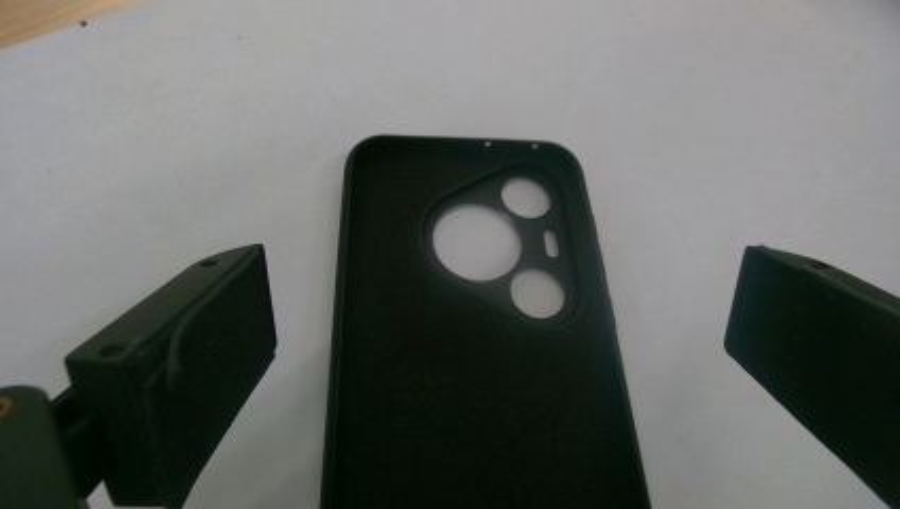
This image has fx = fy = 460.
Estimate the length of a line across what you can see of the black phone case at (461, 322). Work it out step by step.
Physical size ≈ 8.5 cm
Edges: (334, 322), (612, 322)
Size in pixels = 612 − 334 = 278 px
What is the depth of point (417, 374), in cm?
13.0
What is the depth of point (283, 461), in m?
0.117
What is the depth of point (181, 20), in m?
0.186
